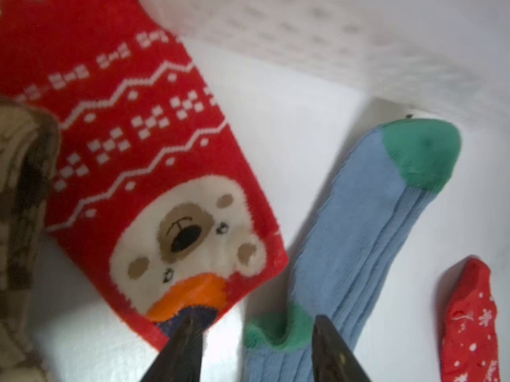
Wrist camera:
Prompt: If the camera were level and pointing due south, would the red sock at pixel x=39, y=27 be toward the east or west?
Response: east

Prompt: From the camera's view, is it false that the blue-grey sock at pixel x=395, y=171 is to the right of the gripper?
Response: no

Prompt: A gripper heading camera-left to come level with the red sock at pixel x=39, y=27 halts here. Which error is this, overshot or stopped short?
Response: stopped short

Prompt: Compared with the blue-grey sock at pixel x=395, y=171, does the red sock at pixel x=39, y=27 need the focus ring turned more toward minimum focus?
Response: yes

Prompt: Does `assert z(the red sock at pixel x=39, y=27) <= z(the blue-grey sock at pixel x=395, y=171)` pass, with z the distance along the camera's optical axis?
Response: yes

